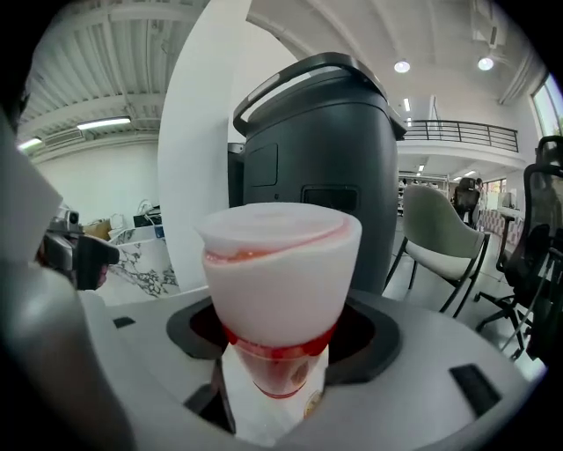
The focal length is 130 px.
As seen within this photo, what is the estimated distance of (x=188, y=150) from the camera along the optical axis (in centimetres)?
34.8

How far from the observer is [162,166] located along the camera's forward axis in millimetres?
307

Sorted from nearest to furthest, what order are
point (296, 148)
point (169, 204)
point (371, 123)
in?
point (371, 123) < point (296, 148) < point (169, 204)

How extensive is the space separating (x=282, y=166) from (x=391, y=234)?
0.30m

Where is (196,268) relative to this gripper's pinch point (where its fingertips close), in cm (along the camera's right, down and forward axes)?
(-32.1, 12.5, 33.6)

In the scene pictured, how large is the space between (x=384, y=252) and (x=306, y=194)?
22.0cm

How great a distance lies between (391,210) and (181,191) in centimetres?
57.2

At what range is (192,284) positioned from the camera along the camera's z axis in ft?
1.43

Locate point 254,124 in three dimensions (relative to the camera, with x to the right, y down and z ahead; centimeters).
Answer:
(-9.6, -33.6, 39.8)

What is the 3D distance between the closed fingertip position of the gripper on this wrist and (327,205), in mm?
205

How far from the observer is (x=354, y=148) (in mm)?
220

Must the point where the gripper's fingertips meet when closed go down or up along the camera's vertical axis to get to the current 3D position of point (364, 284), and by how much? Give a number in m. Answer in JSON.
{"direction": "down", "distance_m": 0.091}

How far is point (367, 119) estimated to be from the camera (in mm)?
200

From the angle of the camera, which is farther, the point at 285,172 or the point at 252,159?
the point at 252,159

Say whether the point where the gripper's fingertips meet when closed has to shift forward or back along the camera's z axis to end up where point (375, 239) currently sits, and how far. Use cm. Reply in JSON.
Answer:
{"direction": "forward", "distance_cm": 12.9}

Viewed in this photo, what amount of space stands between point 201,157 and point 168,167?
0.11m

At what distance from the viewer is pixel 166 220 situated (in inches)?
13.83

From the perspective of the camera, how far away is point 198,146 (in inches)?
14.38

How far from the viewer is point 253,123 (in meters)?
0.40

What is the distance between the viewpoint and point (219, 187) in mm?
445

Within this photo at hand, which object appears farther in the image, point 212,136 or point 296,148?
point 212,136

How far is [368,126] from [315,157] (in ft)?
0.42

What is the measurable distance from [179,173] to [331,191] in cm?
44.4

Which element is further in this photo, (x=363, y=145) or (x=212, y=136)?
(x=212, y=136)

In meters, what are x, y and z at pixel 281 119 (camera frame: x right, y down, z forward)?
(-0.004, -0.278, 0.310)

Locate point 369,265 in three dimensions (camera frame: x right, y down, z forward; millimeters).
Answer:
(185, 94, 249)

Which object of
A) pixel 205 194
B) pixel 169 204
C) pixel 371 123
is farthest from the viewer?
pixel 205 194
